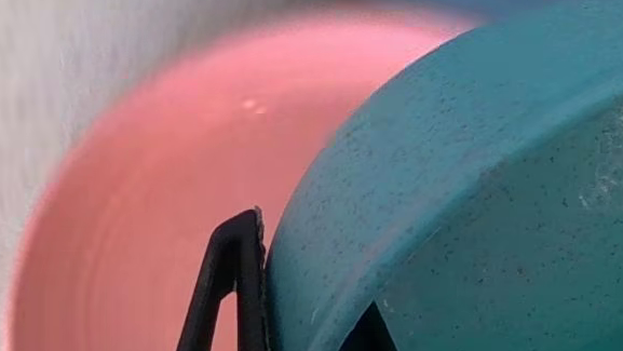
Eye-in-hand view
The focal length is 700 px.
Question: Is the separation between point (190, 158) and the camera under 9.8 centimeters?
Answer: No.

Question: Depth of point (147, 230) from the viewer?
Answer: Point (147, 230) sits about 22.6 centimeters away.

Question: What's the range from the camera to point (167, 166)?
Answer: 22.4 centimeters.

Question: what is distance of point (107, 289) to the camera
Answer: Its depth is about 22.4 centimeters.

Question: Tell me how far into the scene point (97, 62) sits, measured from the camera.
Answer: Its depth is about 21.8 centimeters.

Question: depth of point (275, 28)
Answer: Depth: 22.1 centimeters.

Question: Estimate the distance between the camera and point (149, 93).
Answer: I'd say 22.0 centimeters.

